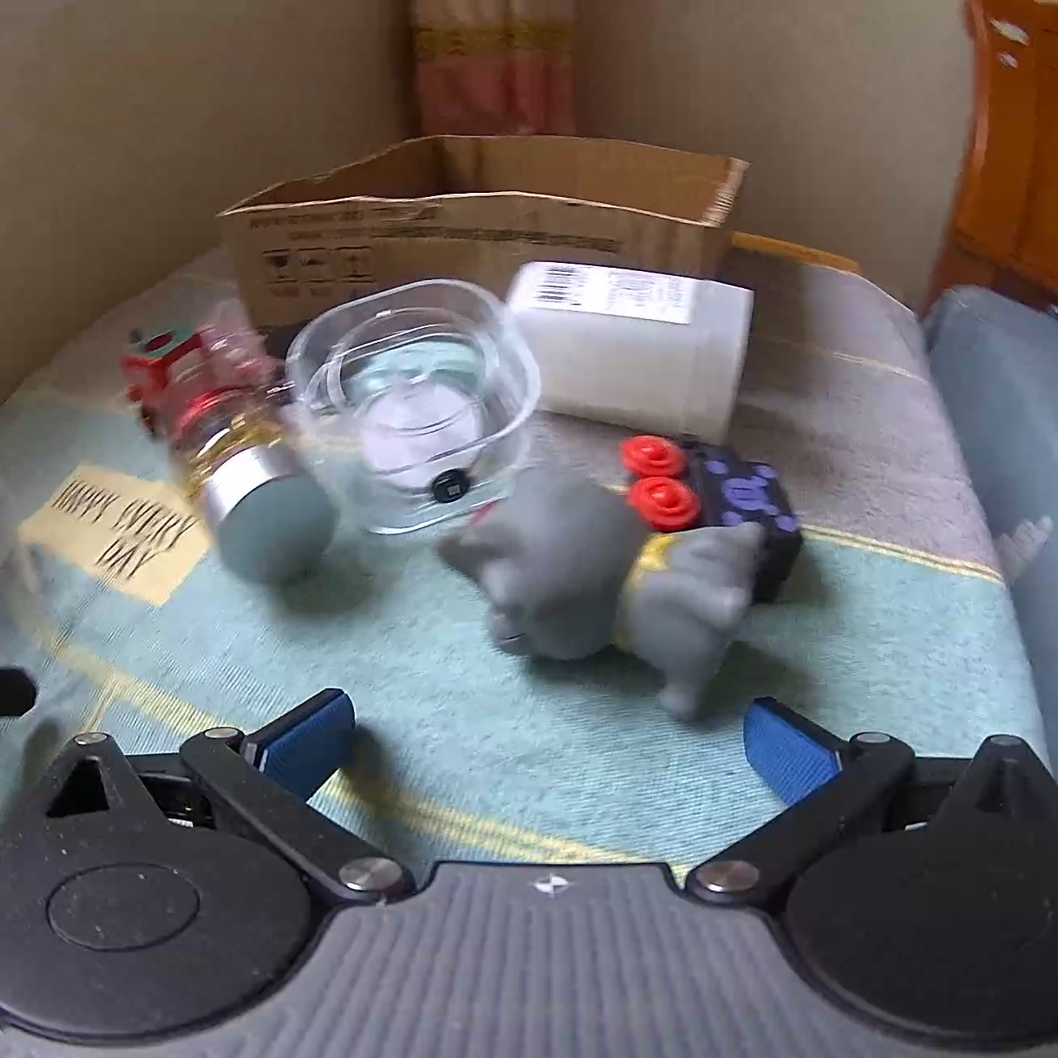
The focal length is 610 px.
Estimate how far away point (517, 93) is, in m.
0.672
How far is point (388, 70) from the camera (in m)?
0.649
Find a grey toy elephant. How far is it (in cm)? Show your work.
Pixel: (573, 574)
Opposite edges: (466, 523), (736, 628)
Span in the image = √((736 - 466)² + (628 - 523)²) = 290 px
Real span ≈ 6.7 cm
Depth = focal length × real span / span in the image = 610 × 6.7 / 290 = 14.1 cm
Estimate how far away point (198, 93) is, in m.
0.385
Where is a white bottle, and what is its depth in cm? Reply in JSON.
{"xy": [641, 351], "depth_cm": 19.1}
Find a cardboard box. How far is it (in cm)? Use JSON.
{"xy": [460, 207], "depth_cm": 22.1}
